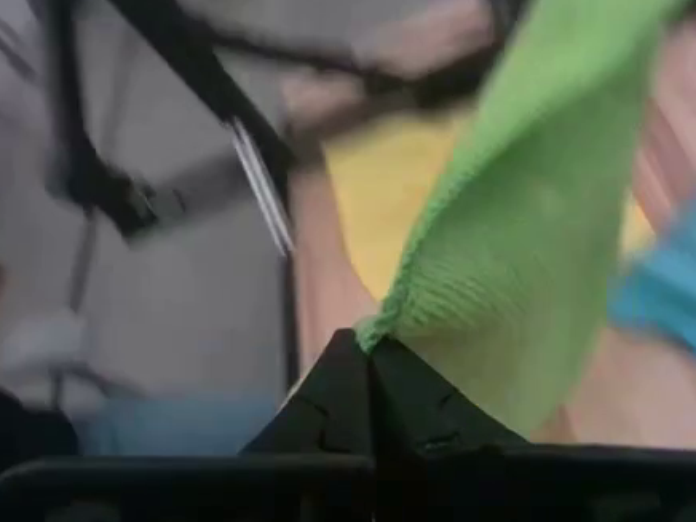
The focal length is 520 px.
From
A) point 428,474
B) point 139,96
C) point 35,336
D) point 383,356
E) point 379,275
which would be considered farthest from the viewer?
point 139,96

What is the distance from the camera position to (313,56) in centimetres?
57.5

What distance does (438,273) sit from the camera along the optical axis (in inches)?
4.32

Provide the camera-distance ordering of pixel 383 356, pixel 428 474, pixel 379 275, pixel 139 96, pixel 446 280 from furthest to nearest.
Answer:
pixel 139 96, pixel 379 275, pixel 446 280, pixel 383 356, pixel 428 474

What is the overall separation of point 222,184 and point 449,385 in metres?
0.666

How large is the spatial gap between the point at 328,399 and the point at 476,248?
58 millimetres

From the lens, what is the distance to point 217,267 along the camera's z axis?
1.699 meters

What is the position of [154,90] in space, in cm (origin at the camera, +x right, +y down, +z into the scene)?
(-94.5, -83.2, 243.5)

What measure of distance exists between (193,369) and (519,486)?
1.600m

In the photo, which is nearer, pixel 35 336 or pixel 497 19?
pixel 497 19

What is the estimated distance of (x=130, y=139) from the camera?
232.1cm

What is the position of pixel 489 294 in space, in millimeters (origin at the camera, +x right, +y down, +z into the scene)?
(32, 8, 120)

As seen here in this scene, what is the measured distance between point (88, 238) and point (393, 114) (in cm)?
187.9

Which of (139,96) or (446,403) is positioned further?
(139,96)

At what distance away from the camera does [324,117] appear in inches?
27.41

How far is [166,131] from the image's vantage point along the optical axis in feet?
7.281

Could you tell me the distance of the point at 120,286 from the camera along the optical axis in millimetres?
1877

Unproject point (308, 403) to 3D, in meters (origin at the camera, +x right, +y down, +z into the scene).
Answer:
(-0.006, 0.020, 0.071)

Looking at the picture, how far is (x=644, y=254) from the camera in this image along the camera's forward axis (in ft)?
1.482

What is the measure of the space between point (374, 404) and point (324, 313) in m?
0.474

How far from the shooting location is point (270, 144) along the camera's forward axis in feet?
2.115

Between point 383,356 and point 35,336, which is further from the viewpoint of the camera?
point 35,336
